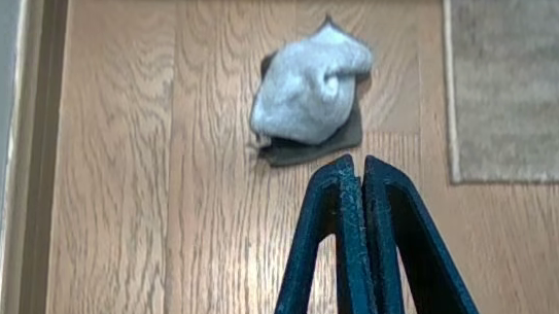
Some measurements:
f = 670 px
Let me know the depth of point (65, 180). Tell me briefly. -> Measured from the camera, point (65, 180) is 68.4 cm away.
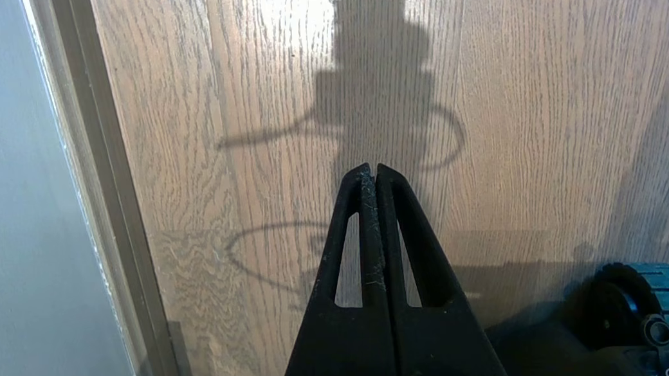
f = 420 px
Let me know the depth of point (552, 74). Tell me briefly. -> Measured from the camera, point (552, 74) is 43.9 cm away.
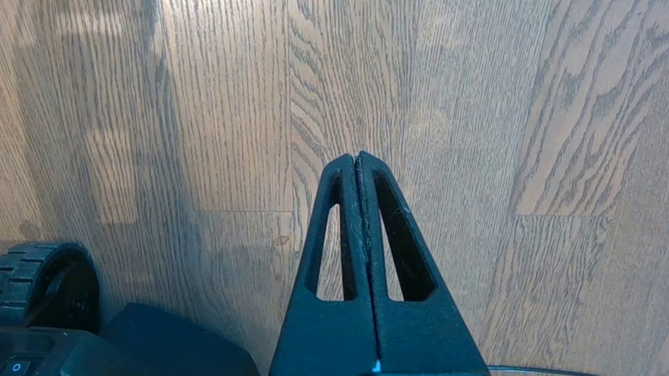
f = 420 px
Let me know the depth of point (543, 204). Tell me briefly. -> Measured from the camera, point (543, 204) is 48.7 cm away.
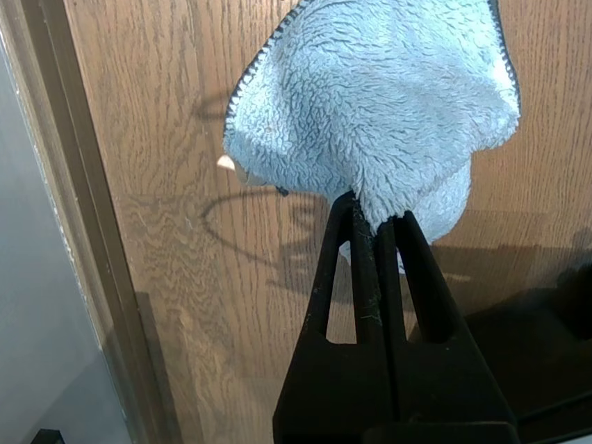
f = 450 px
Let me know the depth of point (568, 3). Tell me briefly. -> Measured from the camera, point (568, 3) is 38.8 cm away.
